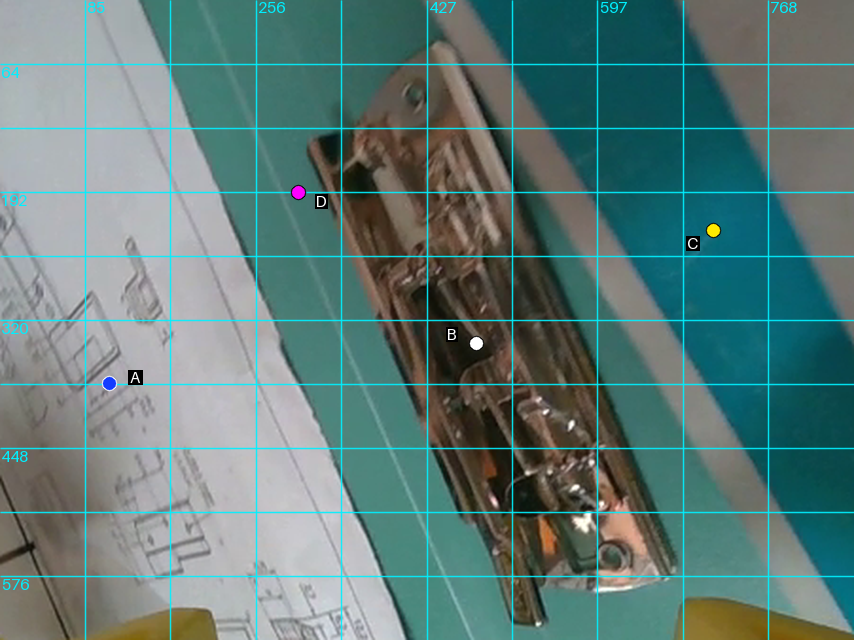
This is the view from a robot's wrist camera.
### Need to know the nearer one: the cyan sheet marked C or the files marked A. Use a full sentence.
Out of the cyan sheet marked C and the files marked A, closest to the camera is the cyan sheet.

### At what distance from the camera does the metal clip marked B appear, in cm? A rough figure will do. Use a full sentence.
Relative to the camera, the metal clip marked B sits at a depth of 13 cm.

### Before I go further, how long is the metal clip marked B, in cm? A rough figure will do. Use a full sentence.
The longest measurement of the metal clip marked B is around 10 cm.

